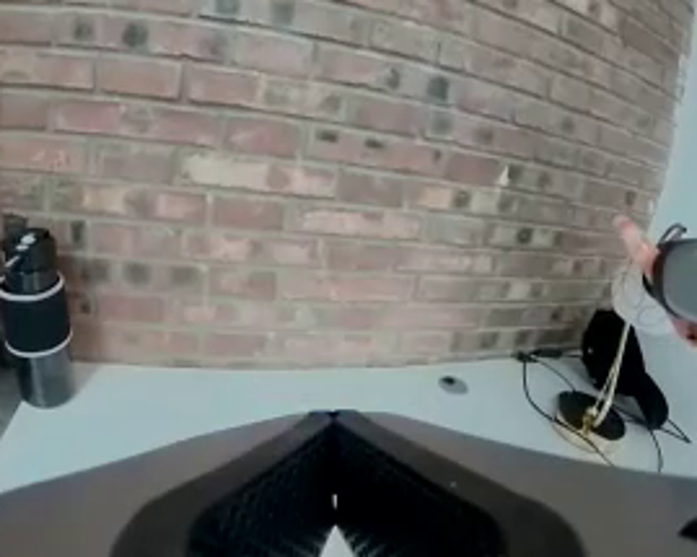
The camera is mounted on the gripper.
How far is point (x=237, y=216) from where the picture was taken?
558 mm

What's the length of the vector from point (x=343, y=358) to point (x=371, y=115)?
434 mm

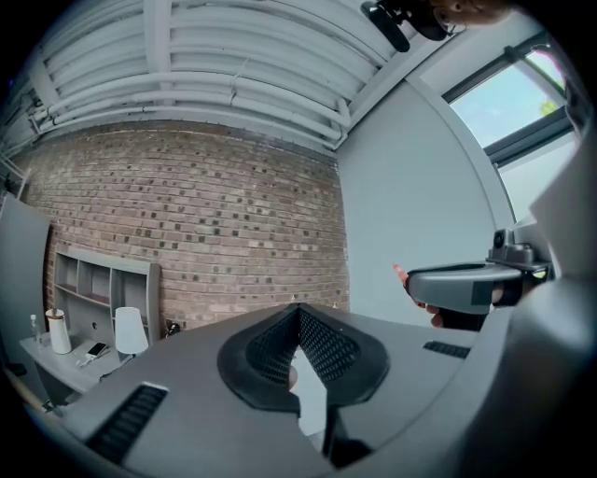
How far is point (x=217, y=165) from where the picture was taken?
896 mm

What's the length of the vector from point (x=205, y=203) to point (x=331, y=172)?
1204 mm

